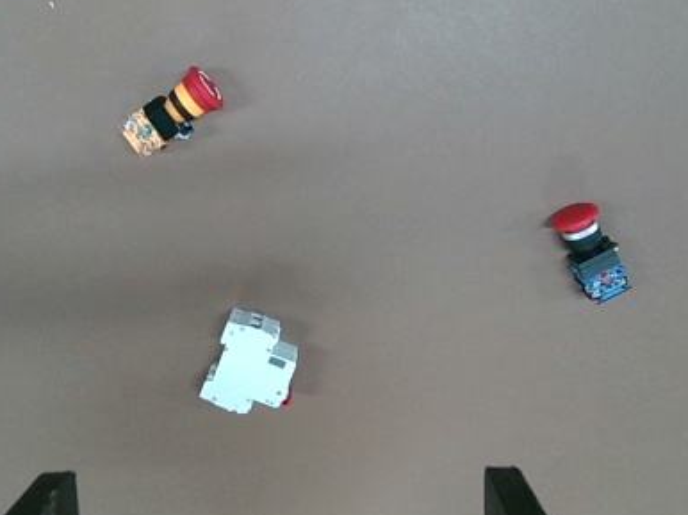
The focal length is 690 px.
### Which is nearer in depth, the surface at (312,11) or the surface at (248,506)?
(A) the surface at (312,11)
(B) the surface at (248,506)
A

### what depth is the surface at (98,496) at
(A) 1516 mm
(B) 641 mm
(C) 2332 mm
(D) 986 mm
B

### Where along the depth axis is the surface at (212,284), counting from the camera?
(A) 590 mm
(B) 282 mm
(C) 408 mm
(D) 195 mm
A

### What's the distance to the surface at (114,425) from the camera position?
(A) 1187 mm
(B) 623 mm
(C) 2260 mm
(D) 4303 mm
B

